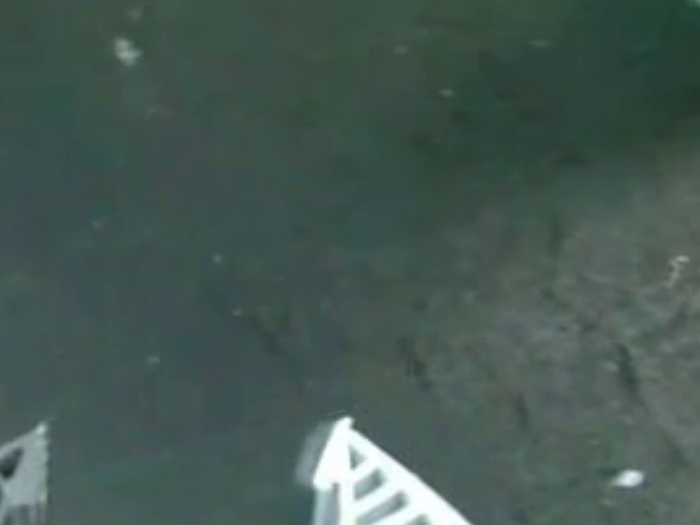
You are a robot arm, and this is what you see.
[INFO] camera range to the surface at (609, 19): 28 centimeters.
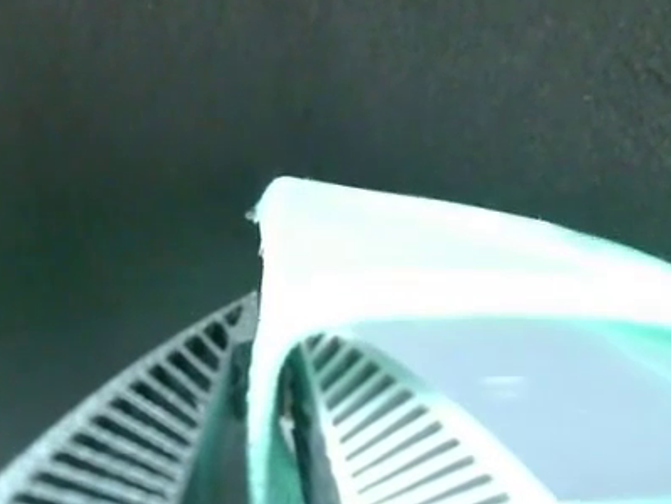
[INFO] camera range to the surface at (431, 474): 9 centimeters.
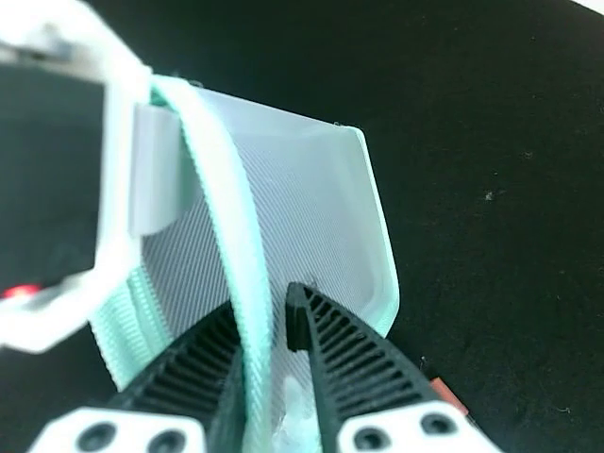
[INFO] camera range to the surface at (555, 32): 34 centimeters.
